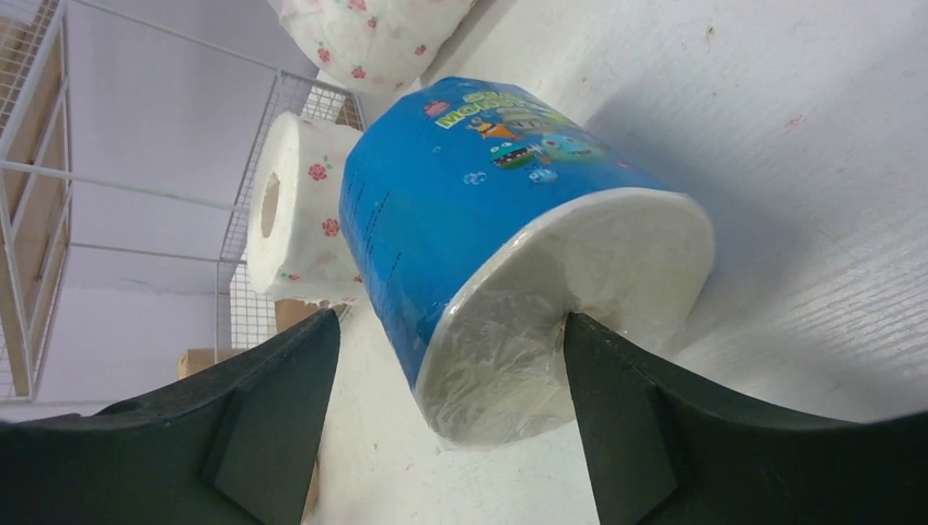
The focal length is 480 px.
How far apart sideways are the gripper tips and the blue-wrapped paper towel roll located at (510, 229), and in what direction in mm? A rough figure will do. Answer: Just about 15 millimetres right.
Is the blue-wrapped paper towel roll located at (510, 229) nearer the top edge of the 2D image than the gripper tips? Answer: Yes.
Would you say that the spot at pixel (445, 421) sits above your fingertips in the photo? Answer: No.
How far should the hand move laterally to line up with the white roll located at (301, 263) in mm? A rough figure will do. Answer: Close to 80 millimetres left.
